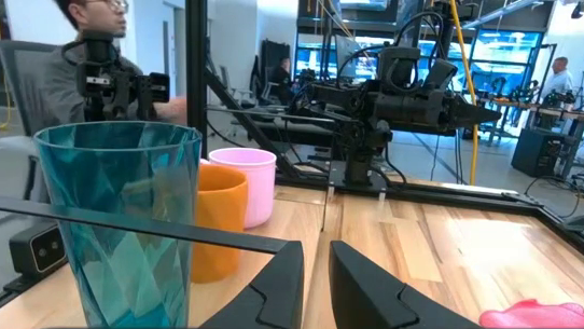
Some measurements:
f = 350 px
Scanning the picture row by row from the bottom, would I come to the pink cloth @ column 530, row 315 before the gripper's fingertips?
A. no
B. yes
B.
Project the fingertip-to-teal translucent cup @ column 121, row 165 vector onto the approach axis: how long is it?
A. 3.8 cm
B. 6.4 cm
B.
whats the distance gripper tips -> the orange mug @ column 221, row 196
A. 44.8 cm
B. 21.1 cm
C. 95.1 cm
B.
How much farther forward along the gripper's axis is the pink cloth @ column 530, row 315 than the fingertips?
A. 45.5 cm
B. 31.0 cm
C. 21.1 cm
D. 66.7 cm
C.
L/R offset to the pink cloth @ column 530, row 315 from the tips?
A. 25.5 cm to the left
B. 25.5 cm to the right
B.
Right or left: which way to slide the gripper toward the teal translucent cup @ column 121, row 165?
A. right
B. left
B.
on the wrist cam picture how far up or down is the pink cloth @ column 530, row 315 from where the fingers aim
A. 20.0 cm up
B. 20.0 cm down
B.
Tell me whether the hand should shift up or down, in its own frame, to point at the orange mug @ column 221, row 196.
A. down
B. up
A.
